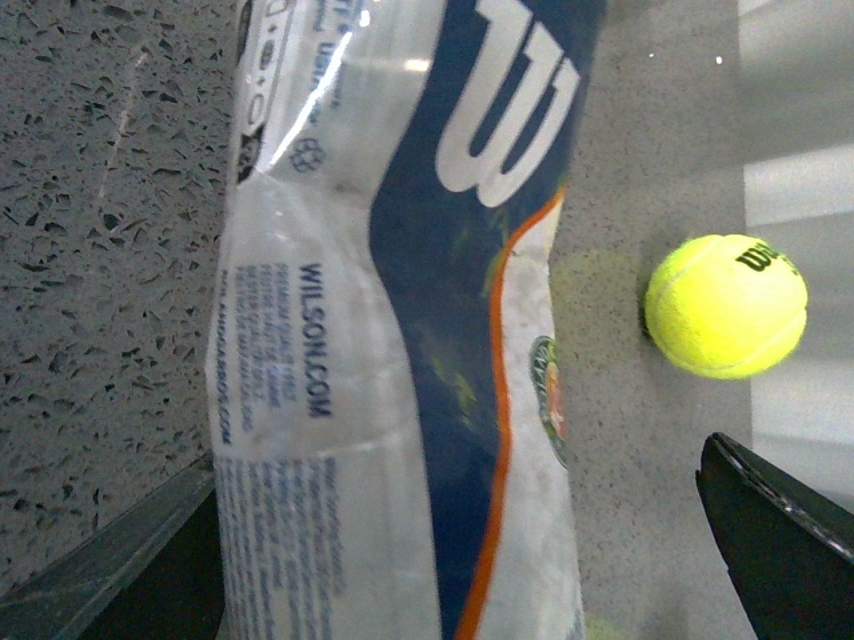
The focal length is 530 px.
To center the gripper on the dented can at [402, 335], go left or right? Left.
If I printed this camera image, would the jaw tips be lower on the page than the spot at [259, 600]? No.
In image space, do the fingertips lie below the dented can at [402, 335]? Yes.
